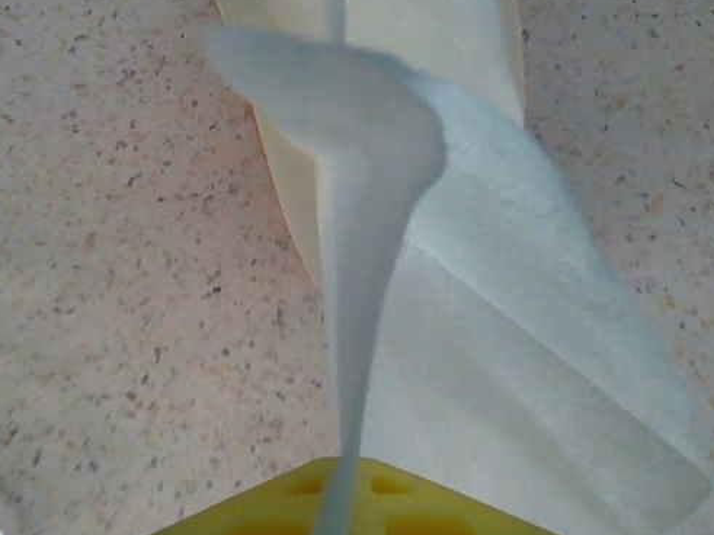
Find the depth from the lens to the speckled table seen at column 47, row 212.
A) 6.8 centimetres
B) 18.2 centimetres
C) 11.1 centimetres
B
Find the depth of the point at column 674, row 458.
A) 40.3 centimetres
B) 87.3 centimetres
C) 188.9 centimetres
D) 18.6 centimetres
D
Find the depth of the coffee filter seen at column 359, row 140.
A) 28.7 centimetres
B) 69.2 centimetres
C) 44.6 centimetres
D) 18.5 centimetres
D
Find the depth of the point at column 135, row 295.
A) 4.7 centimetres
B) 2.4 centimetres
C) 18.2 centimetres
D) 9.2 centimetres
C
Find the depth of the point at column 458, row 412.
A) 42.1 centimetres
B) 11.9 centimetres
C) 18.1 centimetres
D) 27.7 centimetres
C
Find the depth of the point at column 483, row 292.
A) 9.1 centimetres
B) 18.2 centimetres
B
